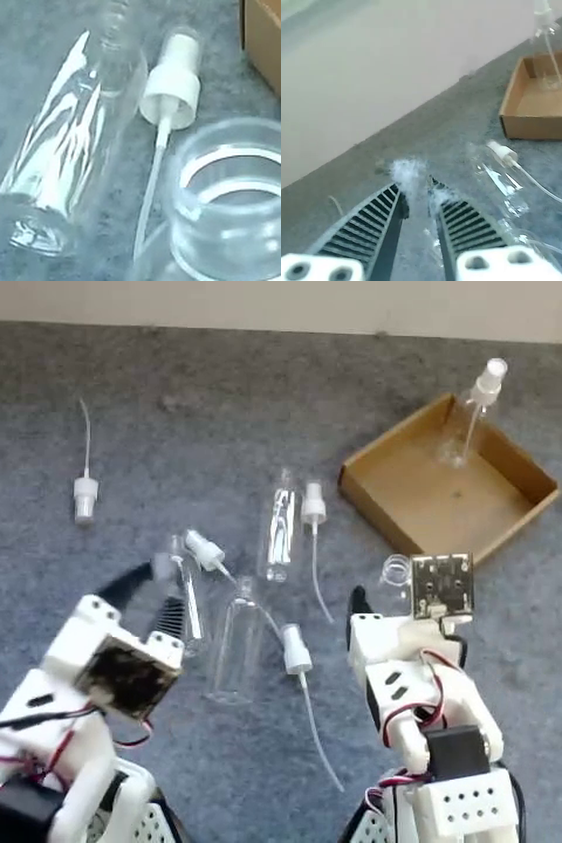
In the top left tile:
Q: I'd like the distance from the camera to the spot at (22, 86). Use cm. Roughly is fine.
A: I'd estimate 29 cm.
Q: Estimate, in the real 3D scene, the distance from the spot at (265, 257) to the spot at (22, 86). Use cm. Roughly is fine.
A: Around 21 cm, point to point.
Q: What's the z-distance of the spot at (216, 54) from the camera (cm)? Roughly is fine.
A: Somewhere near 28 cm.
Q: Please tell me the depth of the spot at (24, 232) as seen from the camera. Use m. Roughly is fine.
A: Maybe 0.22 m.
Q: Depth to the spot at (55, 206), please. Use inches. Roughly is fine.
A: About 9 in from the camera.
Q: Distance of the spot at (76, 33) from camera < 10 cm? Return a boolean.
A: false
